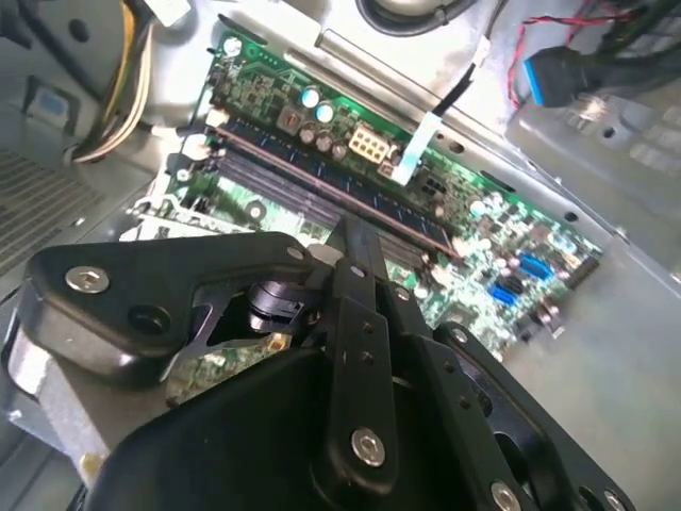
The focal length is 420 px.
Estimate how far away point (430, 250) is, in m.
0.25
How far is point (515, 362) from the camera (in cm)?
28.2
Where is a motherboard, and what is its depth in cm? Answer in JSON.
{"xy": [299, 159], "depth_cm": 20.4}
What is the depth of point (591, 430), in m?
0.21
